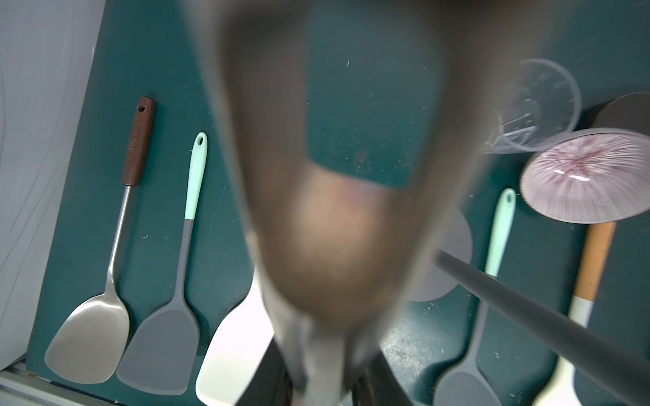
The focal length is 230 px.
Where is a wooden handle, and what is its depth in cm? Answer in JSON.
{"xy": [143, 121], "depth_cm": 30.9}
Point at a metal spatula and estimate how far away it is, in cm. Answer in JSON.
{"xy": [84, 351], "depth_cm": 32.1}
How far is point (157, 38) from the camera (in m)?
0.323
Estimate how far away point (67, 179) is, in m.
0.331
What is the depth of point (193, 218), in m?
0.316
